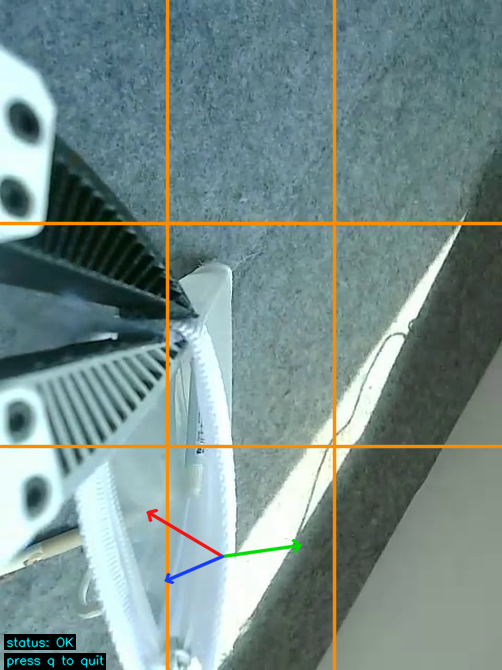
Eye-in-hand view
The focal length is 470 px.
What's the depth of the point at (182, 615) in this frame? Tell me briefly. The point at (182, 615) sits 150 millimetres from the camera.
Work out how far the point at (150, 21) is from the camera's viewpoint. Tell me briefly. The depth of the point at (150, 21) is 273 millimetres.
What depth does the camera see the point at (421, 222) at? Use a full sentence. The picture puts the point at (421, 222) at a depth of 411 millimetres.
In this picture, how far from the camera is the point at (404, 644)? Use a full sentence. Relative to the camera, the point at (404, 644) sits at a depth of 409 millimetres.
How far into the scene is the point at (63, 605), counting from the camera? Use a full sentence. The camera is separated from the point at (63, 605) by 311 millimetres.
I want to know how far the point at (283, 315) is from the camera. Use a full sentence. The z-distance from the camera to the point at (283, 315) is 357 millimetres.
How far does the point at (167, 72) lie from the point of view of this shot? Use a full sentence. From where the picture was taken, the point at (167, 72) is about 283 millimetres away.
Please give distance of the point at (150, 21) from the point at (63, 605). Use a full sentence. Going straight from the point at (150, 21) to the point at (63, 605) covers 366 millimetres.
